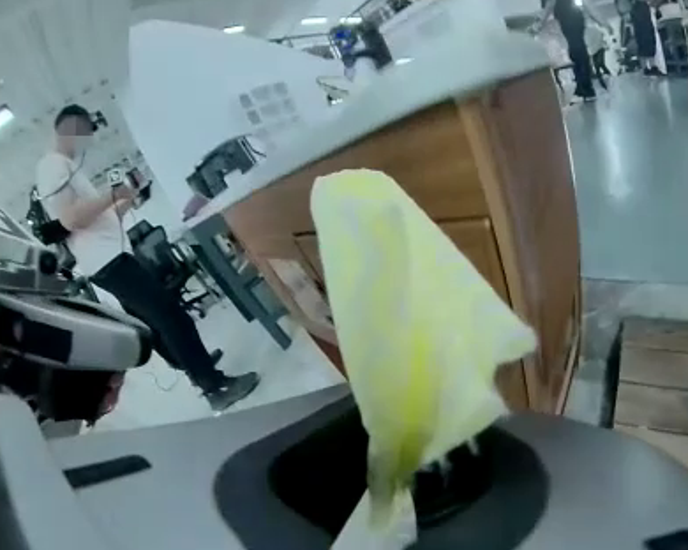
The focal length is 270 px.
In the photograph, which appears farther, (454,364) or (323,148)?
(323,148)

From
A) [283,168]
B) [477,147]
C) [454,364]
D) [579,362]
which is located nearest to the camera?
[454,364]

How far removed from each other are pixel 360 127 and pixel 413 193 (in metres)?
0.060

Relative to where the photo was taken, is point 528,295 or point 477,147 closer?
point 477,147

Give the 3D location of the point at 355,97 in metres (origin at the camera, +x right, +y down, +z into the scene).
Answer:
(0.004, -0.118, 0.157)

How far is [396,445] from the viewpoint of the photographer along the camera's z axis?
0.080 metres

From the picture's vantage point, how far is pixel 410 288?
0.078 meters

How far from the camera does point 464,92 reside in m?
0.108

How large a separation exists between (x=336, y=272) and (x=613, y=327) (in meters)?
0.755

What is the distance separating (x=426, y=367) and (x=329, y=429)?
34mm

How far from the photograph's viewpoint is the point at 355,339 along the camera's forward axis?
8.3 centimetres

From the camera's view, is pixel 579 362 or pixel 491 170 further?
pixel 579 362

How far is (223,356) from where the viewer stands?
1.695m

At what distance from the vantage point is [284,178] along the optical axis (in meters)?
0.299

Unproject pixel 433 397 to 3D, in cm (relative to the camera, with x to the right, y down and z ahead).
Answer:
(2.6, 3.8, 7.5)

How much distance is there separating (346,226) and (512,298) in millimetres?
154

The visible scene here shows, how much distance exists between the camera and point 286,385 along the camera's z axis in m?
1.181

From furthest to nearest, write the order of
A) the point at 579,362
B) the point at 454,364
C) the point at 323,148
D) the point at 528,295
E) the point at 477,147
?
1. the point at 579,362
2. the point at 323,148
3. the point at 528,295
4. the point at 477,147
5. the point at 454,364

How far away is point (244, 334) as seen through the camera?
5.872ft

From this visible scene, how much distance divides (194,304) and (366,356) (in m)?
3.120

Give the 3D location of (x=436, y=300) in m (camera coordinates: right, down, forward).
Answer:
(0.028, 0.008, 0.078)

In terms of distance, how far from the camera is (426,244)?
7.9 cm

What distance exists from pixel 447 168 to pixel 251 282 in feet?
4.162
